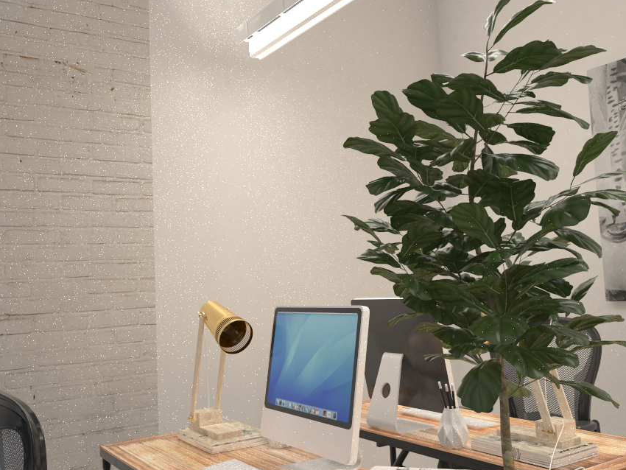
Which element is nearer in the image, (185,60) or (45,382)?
(45,382)

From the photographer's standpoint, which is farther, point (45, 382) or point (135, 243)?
point (135, 243)

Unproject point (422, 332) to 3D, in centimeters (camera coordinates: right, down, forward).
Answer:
(39, 35, 233)

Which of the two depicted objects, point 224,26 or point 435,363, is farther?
point 224,26

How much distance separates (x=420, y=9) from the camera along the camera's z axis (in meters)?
4.25

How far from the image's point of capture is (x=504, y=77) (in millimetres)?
3850

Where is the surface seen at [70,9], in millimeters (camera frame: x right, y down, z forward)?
(-1115, -1037, 2994)

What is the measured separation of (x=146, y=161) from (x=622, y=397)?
8.54 ft

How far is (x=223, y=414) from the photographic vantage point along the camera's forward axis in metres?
3.24

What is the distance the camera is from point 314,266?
3.61 m

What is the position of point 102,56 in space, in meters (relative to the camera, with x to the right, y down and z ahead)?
(-0.99, -0.84, 3.06)

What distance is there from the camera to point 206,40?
337 cm

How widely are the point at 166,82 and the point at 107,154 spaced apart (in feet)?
1.58

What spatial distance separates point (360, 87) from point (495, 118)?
2.83 metres

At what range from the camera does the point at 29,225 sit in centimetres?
282

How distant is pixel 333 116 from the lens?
3776mm

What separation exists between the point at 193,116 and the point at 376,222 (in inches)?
86.1

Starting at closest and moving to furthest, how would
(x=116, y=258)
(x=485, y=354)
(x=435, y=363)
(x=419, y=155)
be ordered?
(x=419, y=155) → (x=435, y=363) → (x=116, y=258) → (x=485, y=354)

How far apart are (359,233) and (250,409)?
3.85 feet

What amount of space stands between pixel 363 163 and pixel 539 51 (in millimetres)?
2798

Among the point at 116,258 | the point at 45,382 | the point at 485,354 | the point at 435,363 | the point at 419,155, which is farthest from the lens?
the point at 485,354

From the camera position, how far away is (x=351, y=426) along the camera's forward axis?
1.73 m

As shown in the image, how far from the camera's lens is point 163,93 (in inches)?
126
